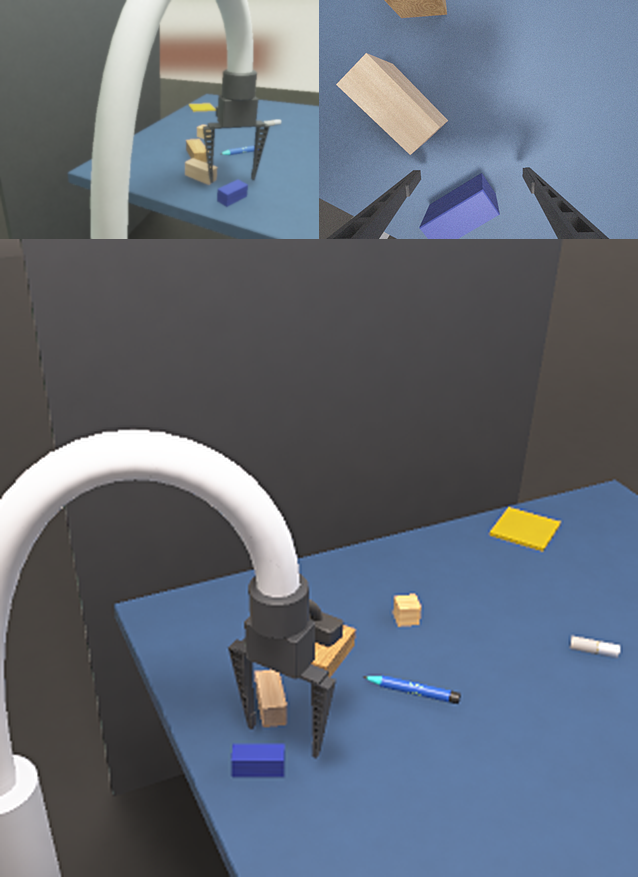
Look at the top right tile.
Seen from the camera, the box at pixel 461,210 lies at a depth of 123 mm.
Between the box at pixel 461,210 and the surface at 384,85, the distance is 111 mm.
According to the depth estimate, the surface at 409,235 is 159 mm from the camera.
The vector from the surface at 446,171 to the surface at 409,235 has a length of 81 mm.
